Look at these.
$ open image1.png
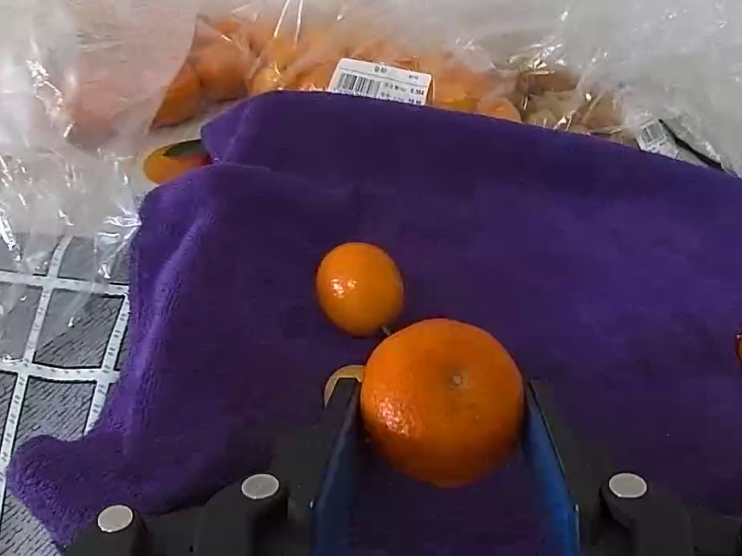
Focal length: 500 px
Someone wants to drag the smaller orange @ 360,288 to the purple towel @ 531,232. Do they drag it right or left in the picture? right
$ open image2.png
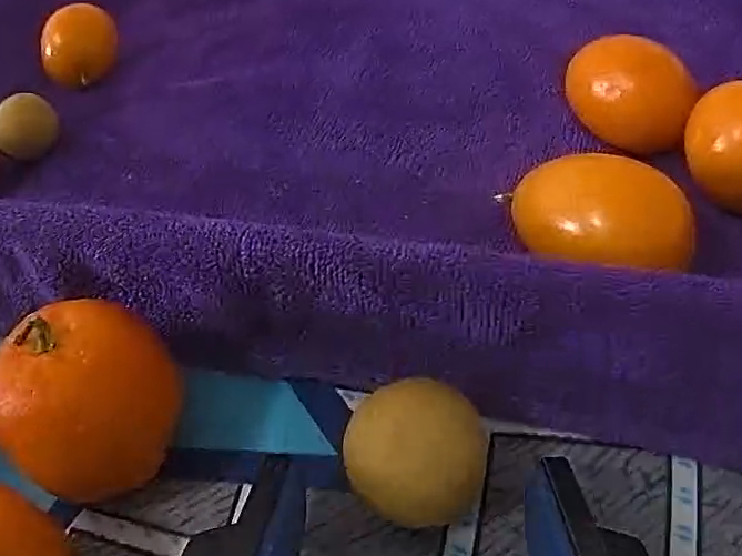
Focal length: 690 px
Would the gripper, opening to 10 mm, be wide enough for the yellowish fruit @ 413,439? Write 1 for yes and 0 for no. 0
